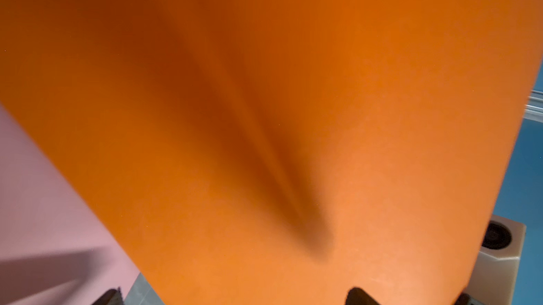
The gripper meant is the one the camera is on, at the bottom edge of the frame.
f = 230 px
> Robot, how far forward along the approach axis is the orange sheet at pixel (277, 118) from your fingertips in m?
0.021
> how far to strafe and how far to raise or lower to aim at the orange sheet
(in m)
right by 0.015, up by 0.065
